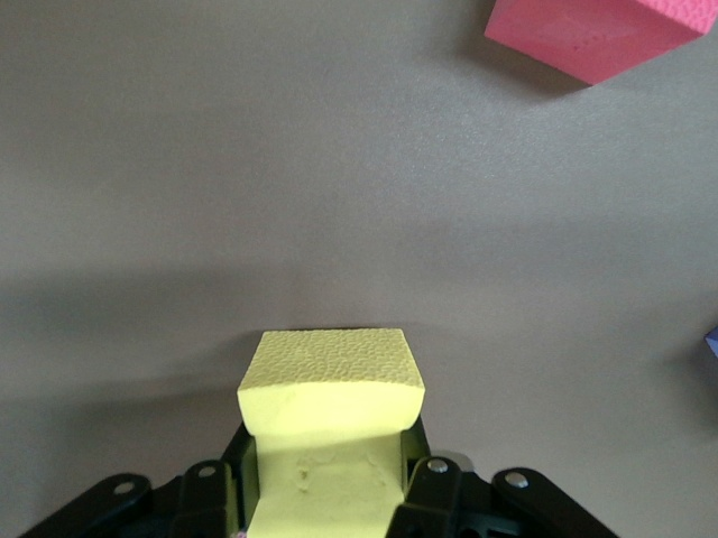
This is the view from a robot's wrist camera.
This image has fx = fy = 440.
[request] Tell me by how much the surface at x=187, y=104 is farther from the camera than the yellow block at pixel x=329, y=433. I need it in inches.
[reply] 2.3 inches
[request] Guess how far the surface at x=198, y=122 is from the lens. I need it in inches.
[reply] 7.6 inches
[request] Is the surface at x=342, y=309 less than 4 inches out from the lens?
[reply] nope
[request] Next, the distance between the surface at x=342, y=309 and the yellow block at pixel x=329, y=433. I need it in inches.
[reply] 3.2 inches
[request] Camera-to-surface at x=45, y=494 range? I need it in inches.
[reply] 8.2 inches
